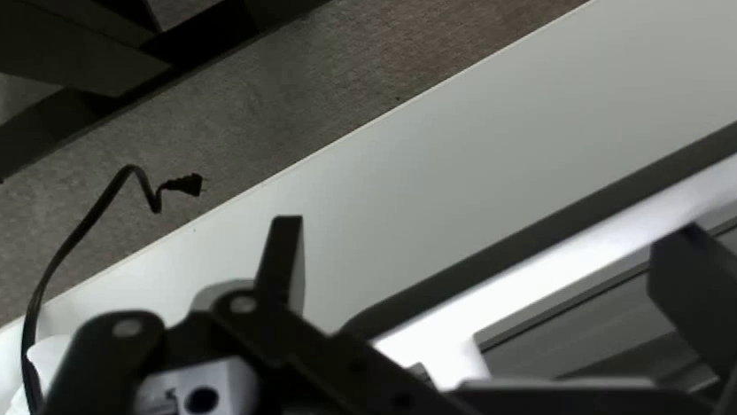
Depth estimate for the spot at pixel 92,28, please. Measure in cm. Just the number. 66.1
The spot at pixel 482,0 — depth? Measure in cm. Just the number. 109.9
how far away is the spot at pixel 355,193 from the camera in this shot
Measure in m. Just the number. 0.350
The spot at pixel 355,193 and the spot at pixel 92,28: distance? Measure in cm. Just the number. 45.5
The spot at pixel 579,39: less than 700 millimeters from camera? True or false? true
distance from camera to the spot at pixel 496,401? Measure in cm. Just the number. 9.6
